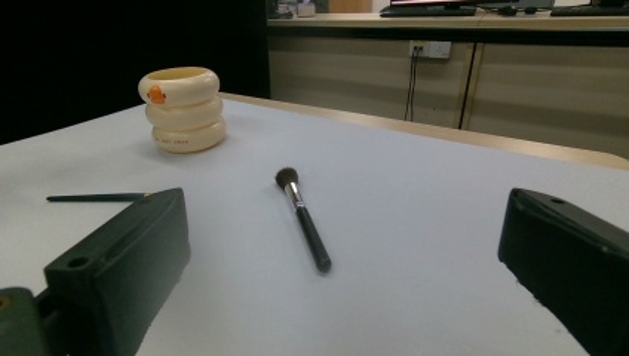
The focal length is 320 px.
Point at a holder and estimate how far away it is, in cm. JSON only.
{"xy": [183, 109], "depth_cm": 40.8}
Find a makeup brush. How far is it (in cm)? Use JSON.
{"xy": [301, 218], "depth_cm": 28.7}
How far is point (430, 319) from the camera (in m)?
0.205
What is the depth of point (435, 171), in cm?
37.1
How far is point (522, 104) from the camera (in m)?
1.339
